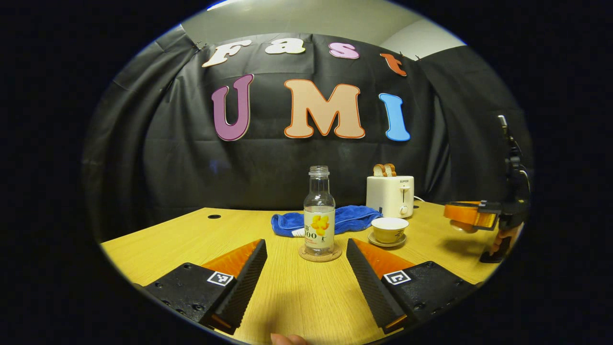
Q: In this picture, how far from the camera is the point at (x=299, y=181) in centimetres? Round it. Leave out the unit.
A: 59
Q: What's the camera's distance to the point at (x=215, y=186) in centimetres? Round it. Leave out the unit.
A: 56
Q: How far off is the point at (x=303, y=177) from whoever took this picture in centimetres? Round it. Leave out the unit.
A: 59
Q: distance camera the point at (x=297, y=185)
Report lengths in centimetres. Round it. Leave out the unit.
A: 58
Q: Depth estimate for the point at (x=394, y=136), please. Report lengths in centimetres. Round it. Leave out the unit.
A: 58
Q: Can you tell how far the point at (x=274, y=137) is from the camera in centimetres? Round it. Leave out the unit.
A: 56
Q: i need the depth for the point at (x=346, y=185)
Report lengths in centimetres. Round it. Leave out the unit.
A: 60
